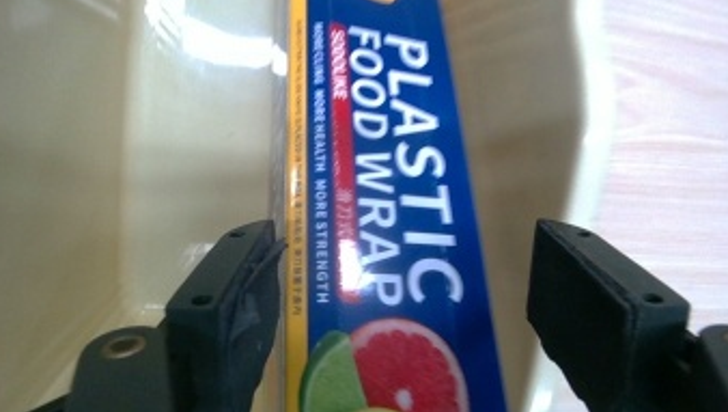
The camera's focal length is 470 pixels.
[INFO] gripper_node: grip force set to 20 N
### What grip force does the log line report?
The log line reports a grip force of 20 N.

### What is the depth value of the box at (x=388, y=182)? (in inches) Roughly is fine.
4 in

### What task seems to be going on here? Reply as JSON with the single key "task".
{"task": "picking up or putting down a box of plastic food wrap"}

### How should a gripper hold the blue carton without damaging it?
Gently by its long sides, without crushing it

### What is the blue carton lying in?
A beige, open container

